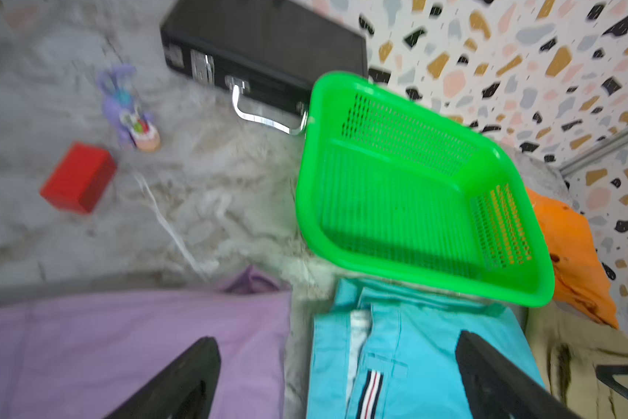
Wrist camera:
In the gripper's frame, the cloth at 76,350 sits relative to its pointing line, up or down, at 7.7 cm down.
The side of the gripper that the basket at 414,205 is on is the right.
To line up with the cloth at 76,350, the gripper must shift left.
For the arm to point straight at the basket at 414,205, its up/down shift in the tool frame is 10.3 cm down.
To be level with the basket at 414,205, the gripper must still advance 30.2 cm.
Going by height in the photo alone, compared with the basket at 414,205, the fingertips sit lower.
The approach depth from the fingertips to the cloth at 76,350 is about 4.8 cm.
